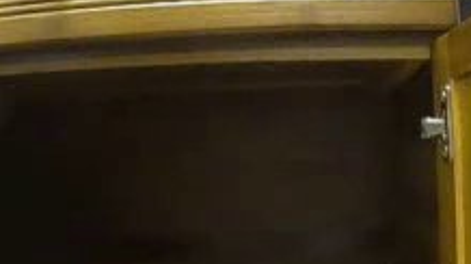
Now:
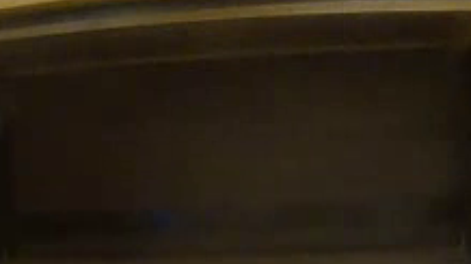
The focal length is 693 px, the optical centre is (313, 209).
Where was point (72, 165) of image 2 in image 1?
[17, 194]
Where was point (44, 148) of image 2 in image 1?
out of view
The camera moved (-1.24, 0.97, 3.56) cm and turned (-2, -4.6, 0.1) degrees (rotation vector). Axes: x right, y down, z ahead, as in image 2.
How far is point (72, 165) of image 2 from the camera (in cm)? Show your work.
In image 1: (17, 194)
Lens distortion: too large to triangulate
Depth ≈ 81.7 cm
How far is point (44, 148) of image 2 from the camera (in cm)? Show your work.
In image 1: out of view, so can't triangulate
Depth ≈ 81.6 cm
